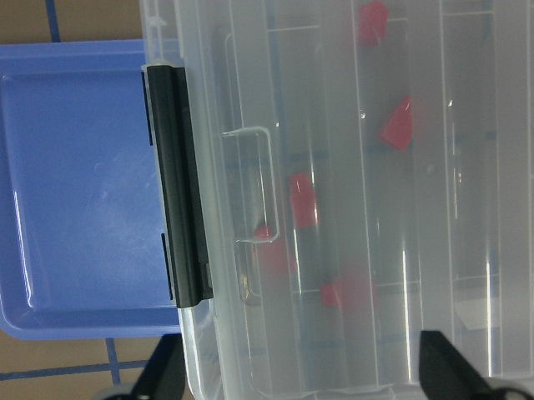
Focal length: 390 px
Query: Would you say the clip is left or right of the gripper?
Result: left
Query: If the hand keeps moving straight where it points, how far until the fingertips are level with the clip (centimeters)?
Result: roughly 11.8cm
